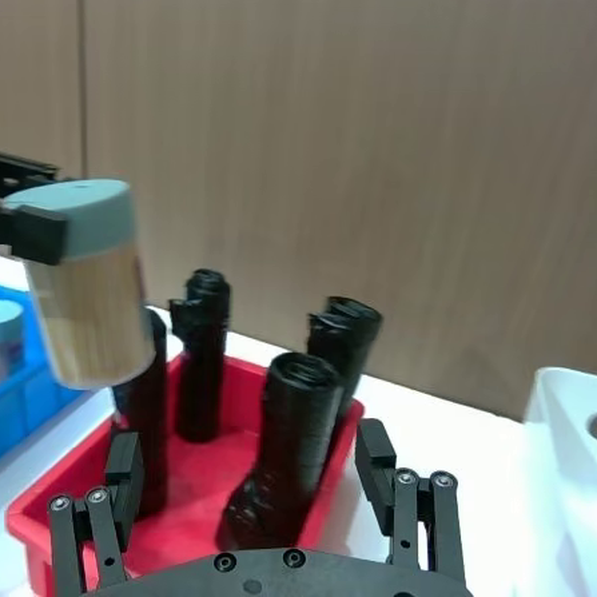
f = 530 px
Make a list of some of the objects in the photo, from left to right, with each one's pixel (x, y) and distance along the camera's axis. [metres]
black plastic roll: [140, 404]; 0.360 m
black plastic roll: [201, 319]; 0.436 m
red plastic basket: [202, 477]; 0.449 m
black plastic roll: [302, 391]; 0.305 m
black plastic roll: [343, 335]; 0.396 m

